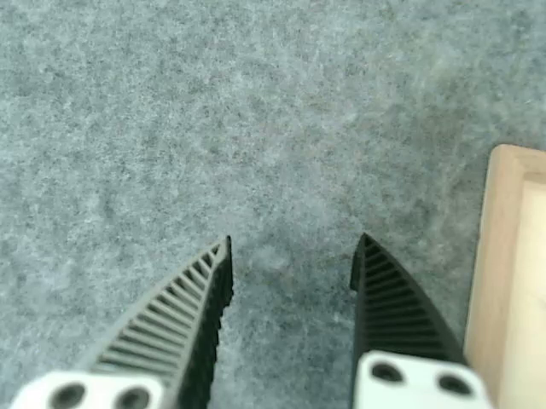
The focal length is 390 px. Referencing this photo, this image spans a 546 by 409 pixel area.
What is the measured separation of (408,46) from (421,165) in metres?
0.05

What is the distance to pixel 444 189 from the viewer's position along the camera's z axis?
0.14 m

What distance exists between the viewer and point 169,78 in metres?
0.15

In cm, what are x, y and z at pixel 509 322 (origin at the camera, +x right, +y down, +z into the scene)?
(8.1, 4.1, 12.9)

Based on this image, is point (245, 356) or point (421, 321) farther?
point (245, 356)

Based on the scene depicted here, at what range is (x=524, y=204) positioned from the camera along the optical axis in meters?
0.13

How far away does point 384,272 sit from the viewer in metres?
0.10

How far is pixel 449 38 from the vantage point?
14.6 cm

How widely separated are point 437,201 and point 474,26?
0.226 ft

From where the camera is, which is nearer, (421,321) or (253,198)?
(421,321)

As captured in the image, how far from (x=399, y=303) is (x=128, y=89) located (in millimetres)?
121

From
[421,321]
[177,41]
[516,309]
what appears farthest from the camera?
[177,41]

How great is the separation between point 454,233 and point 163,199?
104 millimetres

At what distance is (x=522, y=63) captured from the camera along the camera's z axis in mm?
144

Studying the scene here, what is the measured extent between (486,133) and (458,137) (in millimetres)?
10

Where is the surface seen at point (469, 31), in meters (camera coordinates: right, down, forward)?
(0.077, -0.063, 0.147)

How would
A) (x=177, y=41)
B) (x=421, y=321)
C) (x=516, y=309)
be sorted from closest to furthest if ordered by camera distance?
(x=421, y=321) < (x=516, y=309) < (x=177, y=41)

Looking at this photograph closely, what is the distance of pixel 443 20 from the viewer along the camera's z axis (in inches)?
5.81

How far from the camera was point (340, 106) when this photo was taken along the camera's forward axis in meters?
0.14

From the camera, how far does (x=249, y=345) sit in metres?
0.13

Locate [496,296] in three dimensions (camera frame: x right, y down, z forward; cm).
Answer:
(7.7, 3.2, 12.9)

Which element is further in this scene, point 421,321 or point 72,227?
point 72,227

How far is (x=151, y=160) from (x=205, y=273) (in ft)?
0.19
